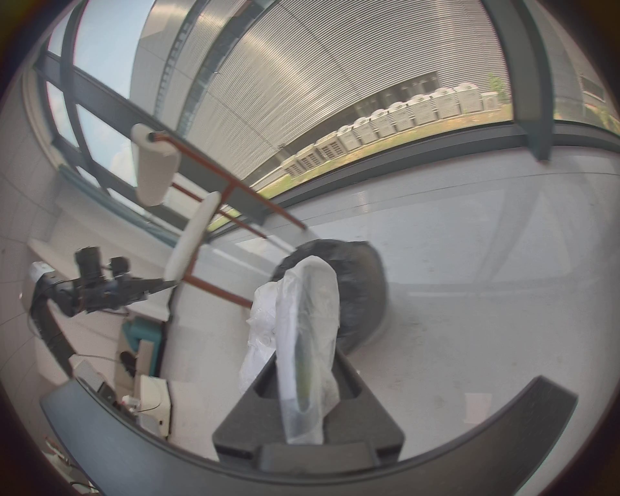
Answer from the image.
> Which is the more distant of pixel <264, 179> and pixel <397, 352>?
Pixel <264, 179>.
> How distant is pixel <244, 292> from pixel <337, 94>? No need to be exact.
104 centimeters.
> 200 centimeters — is pixel <244, 292> closer than that to the camera?
Yes.
> Which lies at a shorter distance from the camera: pixel <204, 327> or pixel <424, 154>?
Pixel <424, 154>.
> Along the viewing direction, how far away is pixel <200, 134>? No need to be exact.
72 centimeters.
> Pixel <337, 94> is how far from the camera? No need to be exact.
46 centimeters.
